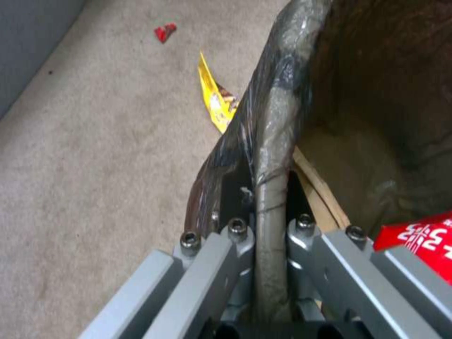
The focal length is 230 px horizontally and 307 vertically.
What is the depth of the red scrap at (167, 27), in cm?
72.3
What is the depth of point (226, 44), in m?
0.66
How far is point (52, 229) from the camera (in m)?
0.40
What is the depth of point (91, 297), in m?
0.35
